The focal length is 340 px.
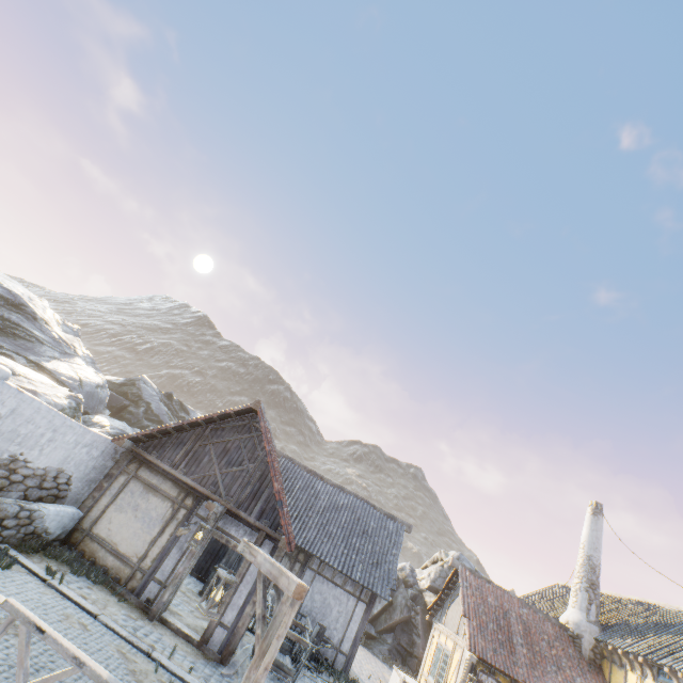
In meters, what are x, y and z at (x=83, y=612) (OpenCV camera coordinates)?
(-5.62, 5.90, 7.45)

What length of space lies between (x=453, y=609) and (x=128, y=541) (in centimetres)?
1495

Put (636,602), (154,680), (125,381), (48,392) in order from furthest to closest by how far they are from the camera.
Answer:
(125,381), (636,602), (48,392), (154,680)

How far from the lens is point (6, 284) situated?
20.8 m

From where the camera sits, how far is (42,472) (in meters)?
8.79

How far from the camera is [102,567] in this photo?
9.32m

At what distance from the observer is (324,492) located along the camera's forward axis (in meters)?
16.7

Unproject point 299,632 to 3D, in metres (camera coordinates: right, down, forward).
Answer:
(-1.46, 10.09, 11.85)

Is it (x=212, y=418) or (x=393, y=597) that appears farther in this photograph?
(x=393, y=597)

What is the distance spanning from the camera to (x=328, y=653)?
13047 mm

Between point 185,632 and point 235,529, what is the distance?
2502mm

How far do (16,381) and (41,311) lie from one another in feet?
41.3

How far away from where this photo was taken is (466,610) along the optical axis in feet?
48.5

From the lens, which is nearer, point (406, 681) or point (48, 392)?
point (48, 392)

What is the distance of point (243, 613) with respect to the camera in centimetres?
920

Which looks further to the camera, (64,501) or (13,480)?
(64,501)

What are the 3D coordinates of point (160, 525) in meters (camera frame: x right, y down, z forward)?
(-5.27, 5.36, 9.95)

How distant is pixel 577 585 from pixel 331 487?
1321cm

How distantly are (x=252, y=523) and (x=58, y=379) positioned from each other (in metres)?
15.1

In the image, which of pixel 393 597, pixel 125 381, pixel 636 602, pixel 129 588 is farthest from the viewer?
pixel 125 381

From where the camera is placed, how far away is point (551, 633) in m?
15.7

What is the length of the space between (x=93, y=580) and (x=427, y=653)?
15.7m

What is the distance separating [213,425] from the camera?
1119cm
